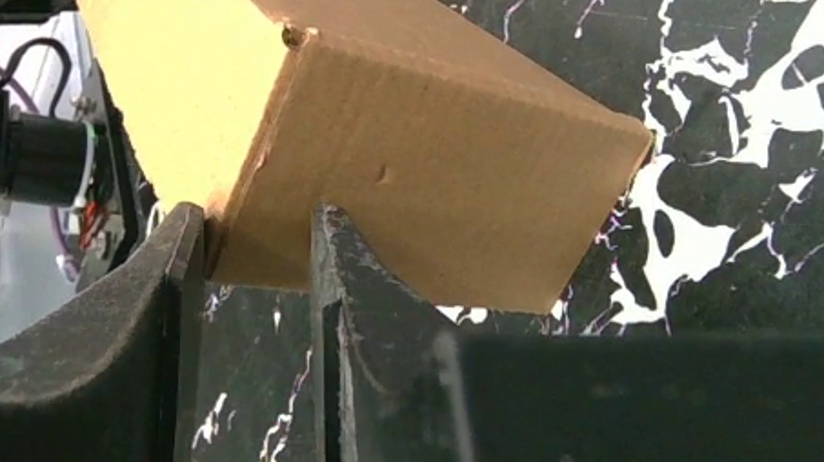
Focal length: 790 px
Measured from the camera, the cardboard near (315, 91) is 139 mm away.
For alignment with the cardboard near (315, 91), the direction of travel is right.
